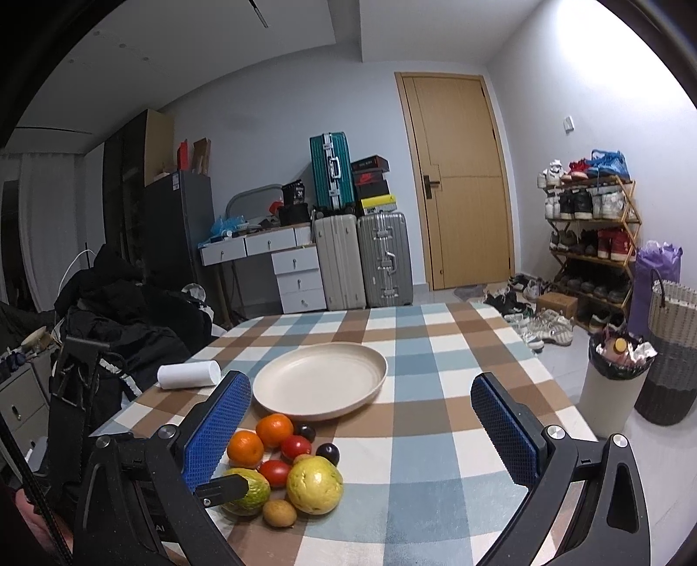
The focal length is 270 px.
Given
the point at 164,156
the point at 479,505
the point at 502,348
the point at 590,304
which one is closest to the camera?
the point at 479,505

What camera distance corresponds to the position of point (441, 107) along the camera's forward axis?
1.988m

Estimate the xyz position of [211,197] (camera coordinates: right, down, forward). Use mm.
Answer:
(-1494, -1042, 2205)

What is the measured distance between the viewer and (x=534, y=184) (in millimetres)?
1840

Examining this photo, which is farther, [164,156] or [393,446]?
[164,156]

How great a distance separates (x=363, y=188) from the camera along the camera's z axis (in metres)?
1.911

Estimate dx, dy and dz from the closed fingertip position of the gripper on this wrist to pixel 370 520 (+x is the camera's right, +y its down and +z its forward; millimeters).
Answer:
(6, 144, 38)

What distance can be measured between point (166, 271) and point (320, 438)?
7.865 feet

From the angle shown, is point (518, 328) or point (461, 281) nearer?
point (518, 328)

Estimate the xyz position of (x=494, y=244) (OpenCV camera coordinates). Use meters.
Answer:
(1.306, -0.572, 2.369)

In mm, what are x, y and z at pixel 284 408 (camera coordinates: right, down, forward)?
(-104, 144, 332)

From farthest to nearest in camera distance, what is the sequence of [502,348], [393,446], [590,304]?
[590,304] → [502,348] → [393,446]

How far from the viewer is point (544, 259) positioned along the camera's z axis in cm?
194.1

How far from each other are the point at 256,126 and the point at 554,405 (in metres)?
2.880

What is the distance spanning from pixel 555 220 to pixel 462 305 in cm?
130.9

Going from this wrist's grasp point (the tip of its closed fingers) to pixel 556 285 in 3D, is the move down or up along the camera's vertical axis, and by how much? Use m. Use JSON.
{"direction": "up", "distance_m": 0.148}

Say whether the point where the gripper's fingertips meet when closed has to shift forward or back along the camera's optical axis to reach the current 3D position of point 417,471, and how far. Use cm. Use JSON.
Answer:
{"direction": "forward", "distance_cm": 8.5}

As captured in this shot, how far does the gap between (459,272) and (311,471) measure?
251.8cm

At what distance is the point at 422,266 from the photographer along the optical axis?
2.446 m

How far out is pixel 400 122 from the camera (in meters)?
2.055

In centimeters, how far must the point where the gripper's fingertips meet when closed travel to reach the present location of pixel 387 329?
44.5

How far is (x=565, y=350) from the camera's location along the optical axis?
1.068m

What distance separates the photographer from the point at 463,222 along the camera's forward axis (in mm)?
2319

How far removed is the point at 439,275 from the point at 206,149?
105.87 inches

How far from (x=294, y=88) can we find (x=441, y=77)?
1456 millimetres

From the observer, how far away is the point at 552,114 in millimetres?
1255
